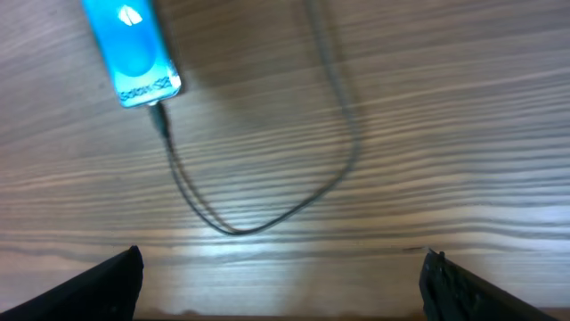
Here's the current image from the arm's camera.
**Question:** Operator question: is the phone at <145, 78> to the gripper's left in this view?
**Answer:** Yes.

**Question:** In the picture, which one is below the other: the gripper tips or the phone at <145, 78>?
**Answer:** The gripper tips.

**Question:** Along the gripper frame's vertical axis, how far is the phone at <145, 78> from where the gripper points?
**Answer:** Up 2.8 cm.

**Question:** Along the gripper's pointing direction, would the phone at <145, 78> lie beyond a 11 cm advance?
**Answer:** Yes.

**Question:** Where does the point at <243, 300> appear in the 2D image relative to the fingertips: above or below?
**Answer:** Below.

